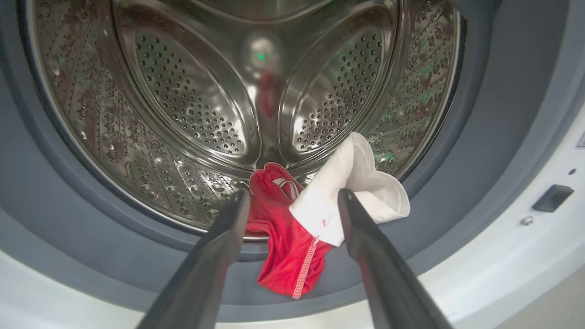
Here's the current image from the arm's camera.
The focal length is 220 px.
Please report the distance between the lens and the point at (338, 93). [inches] It's roughly 16.7 inches from the lens.
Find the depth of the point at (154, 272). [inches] Approximately 7.5 inches.
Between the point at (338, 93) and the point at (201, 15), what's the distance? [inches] roughly 11.0 inches
